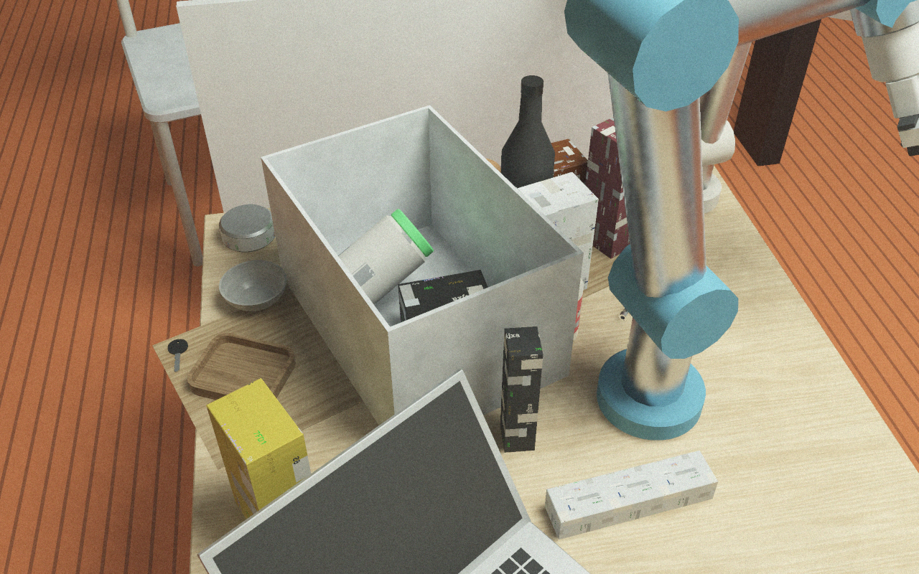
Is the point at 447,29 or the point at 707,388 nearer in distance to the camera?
the point at 707,388

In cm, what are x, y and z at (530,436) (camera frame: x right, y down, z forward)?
(8.7, 18.4, 110.8)

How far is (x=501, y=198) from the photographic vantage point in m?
1.199

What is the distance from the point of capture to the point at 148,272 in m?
2.306

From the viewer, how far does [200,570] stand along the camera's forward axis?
101.0cm

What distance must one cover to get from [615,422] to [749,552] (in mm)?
221

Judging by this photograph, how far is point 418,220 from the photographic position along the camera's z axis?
143.3 cm

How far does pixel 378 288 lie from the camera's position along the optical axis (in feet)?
4.011

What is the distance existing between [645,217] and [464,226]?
0.461 meters

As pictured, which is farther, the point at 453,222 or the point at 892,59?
the point at 453,222

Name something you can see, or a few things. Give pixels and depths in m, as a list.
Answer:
- tray [240, 366]: 1.229 m
- bowl [253, 285]: 1.345 m

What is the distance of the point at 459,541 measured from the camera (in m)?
0.985

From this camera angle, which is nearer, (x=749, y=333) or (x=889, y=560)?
(x=889, y=560)

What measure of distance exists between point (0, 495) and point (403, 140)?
1166mm

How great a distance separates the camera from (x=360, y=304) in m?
1.033

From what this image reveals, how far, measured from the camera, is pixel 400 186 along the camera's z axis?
4.493 feet

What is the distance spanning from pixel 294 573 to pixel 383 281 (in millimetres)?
451

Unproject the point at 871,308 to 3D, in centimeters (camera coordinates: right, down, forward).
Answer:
(100.7, 5.3, 220.0)
